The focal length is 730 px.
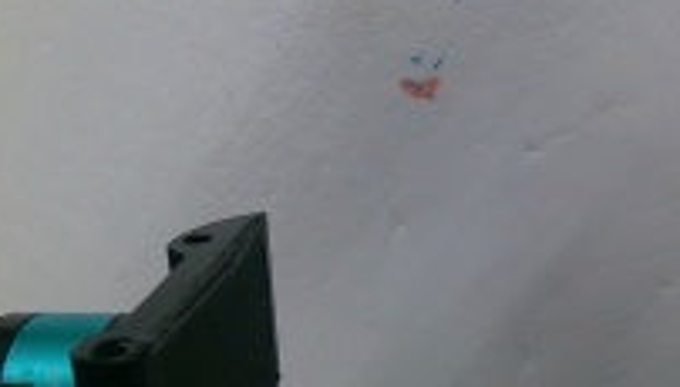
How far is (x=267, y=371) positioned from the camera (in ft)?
0.367

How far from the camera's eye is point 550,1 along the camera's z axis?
148 millimetres

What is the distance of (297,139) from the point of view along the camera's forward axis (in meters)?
0.171

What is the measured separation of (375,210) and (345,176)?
0.010 m

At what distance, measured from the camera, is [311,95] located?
0.168 meters

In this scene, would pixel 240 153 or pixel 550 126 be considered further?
pixel 240 153

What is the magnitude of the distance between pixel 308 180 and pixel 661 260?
0.080 meters

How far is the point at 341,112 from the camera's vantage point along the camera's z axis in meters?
0.166

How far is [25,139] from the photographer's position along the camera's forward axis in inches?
7.72

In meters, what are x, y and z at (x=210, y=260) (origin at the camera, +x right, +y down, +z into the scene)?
(-0.015, 0.008, 0.092)

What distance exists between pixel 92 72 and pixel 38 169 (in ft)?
0.096

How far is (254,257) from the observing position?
10.1 cm

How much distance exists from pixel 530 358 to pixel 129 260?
3.96 inches

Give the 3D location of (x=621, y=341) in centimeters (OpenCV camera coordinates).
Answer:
(6.0, 3.2, 14.9)

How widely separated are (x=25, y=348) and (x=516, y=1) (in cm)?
11.2

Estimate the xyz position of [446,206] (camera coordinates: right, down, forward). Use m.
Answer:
(0.024, 0.003, 0.160)

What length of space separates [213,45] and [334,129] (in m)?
0.035

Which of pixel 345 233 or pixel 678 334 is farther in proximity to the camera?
pixel 345 233

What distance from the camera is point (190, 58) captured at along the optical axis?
0.178 metres

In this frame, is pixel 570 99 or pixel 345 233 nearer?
pixel 570 99

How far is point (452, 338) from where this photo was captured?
0.162m
